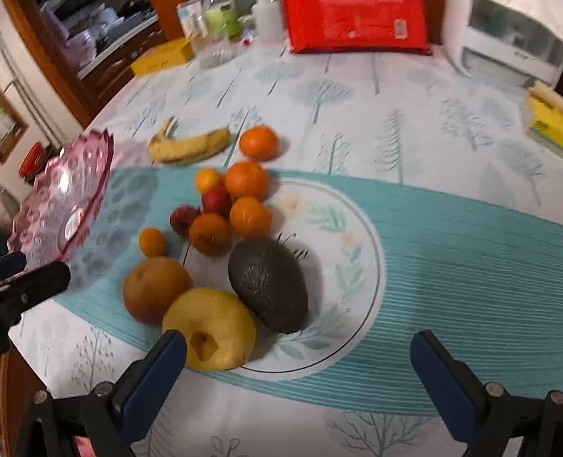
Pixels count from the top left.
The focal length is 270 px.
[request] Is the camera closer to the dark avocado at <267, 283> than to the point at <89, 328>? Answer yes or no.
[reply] Yes.
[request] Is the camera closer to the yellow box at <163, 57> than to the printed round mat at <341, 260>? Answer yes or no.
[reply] No.
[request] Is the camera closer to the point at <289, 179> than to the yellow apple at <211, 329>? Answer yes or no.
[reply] No.
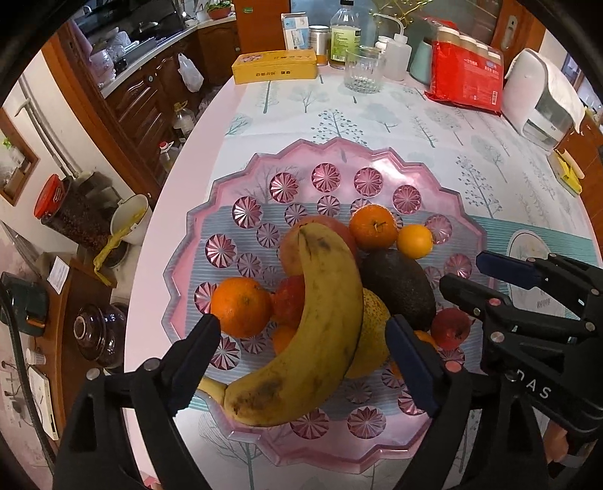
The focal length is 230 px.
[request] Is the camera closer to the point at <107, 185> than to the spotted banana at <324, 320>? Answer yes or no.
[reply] No.
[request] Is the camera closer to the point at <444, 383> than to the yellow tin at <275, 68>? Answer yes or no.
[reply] Yes.
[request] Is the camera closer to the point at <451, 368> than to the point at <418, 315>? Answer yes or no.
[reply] Yes.
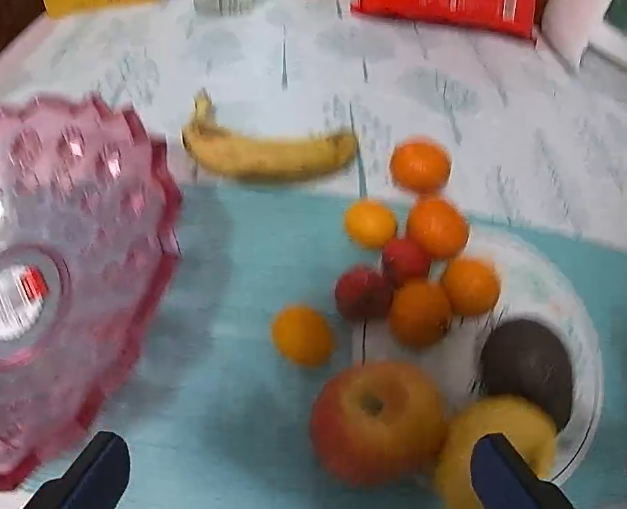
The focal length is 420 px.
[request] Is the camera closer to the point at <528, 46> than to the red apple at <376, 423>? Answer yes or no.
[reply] No.
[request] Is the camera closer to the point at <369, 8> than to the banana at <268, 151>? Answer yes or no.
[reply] No.
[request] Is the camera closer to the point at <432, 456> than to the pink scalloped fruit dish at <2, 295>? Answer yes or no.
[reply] Yes.
